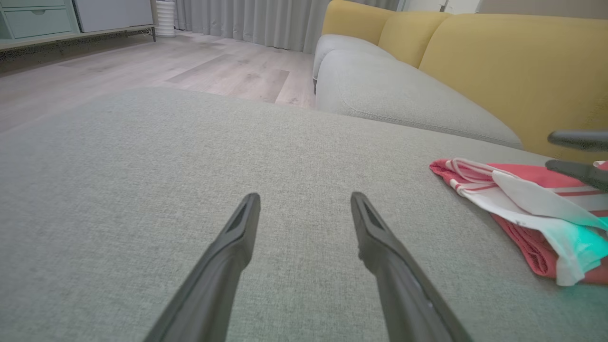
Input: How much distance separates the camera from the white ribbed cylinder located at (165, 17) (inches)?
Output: approx. 100.2 inches
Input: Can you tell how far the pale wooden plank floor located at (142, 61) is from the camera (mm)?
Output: approx. 1763 millimetres
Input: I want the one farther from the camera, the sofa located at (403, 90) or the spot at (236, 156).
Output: the sofa located at (403, 90)
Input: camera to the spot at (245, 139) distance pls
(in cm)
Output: approx. 27.5 centimetres
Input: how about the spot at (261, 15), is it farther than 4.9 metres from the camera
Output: no
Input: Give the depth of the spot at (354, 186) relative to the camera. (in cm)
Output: approx. 23.2 centimetres
